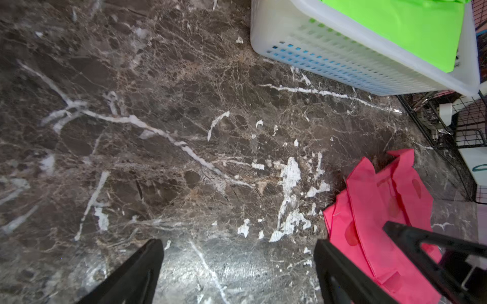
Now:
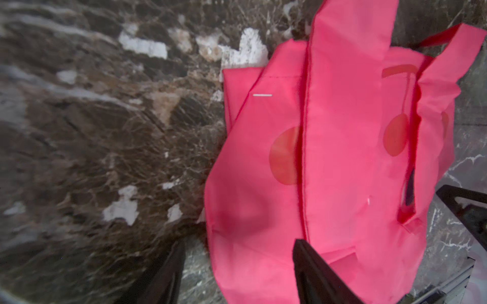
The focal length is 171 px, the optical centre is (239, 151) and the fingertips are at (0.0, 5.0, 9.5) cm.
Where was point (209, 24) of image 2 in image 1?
[277, 157]
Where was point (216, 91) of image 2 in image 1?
[279, 181]
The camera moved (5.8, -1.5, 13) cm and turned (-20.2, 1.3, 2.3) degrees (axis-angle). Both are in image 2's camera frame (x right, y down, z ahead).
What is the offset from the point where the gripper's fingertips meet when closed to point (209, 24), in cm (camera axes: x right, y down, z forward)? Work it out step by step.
Same point in image 1: (277, 157)
Lens distortion: small, but non-square pixels can throw off triangulation
Estimated depth ≈ 8.2 cm
Right of the camera ≈ -1.4 cm
Down from the camera ≈ -5.7 cm
From the fingertips = (right, down, depth) − fingertips = (-1.4, -5.7, 8.2) − (0.0, 5.0, 9.5) = (-1.4, -10.7, -1.3) cm
Between the fingers? no
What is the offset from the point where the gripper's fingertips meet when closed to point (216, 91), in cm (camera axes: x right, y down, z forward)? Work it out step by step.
Same point in image 1: (279, 181)
Lens distortion: small
With the camera's turn undone = (279, 181) rotated by (20.2, -1.3, -2.3) degrees = (275, 119)
Parallax in x = 275 − 216 = 59 px
Pixels from centre = 275 − 239 = 36 px
Depth = (focal length × move right − pixels from centre × move ahead) ÷ parallax = (171 × 5.8 − 36 × 13) ÷ 59 = (991.8 − 468) ÷ 59 = 523.8 ÷ 59 = 8.9 cm
Right of the camera ≈ -1.2 cm
Down from the camera ≈ -2.9 cm
From the fingertips = (right, down, depth) − fingertips = (-1.2, -2.9, 8.9) − (0.0, 5.0, 9.5) = (-1.2, -7.9, -0.6) cm
Between the fingers? no
